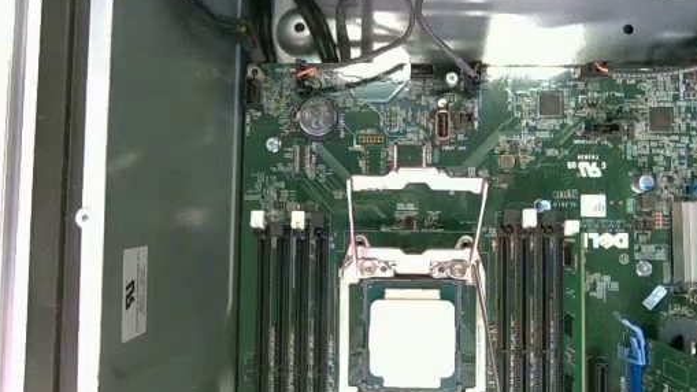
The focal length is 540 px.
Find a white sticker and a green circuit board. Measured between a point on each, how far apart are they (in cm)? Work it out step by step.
White sticker: at (134, 291), depth ≈ 17.8 cm
Green circuit board: at (567, 144), depth ≈ 28.4 cm
Gap across the image ≈ 18.7 cm
Depth gap = 28.4 - 17.8 = 10.6 cm
Total distance = √(gap across the image² + depth gap²) = √(18.7² + 10.6²) = 21.5 cm
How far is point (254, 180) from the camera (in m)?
0.29
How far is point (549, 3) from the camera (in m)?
0.30
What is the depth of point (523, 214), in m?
0.27
